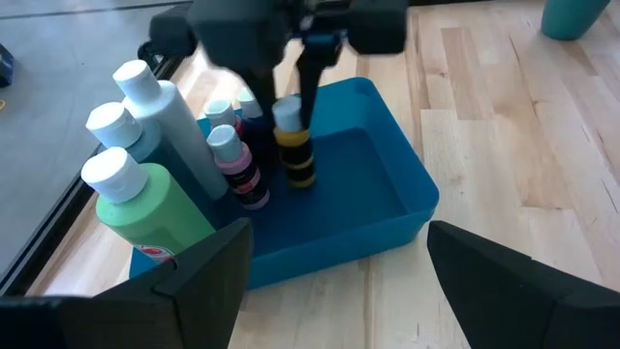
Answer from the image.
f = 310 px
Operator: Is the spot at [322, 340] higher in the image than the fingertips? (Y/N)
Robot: N.
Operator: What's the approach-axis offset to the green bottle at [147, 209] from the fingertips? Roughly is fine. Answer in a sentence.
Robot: It's 0.07m.
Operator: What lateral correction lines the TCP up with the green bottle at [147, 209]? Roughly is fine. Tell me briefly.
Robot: Roughly 0.11m left.
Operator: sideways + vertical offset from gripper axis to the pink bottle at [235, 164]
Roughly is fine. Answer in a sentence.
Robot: Move the gripper 0.08m left and 0.03m down.
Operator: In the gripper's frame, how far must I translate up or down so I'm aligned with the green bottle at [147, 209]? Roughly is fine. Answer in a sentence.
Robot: Go 0.03m down.
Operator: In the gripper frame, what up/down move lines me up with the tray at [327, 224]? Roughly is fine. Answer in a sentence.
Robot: Move 0.10m down.
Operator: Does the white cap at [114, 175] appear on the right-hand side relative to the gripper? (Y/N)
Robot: N
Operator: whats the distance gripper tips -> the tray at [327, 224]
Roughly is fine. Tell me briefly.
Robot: 0.21m away.
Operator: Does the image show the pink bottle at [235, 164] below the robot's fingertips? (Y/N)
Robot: N.
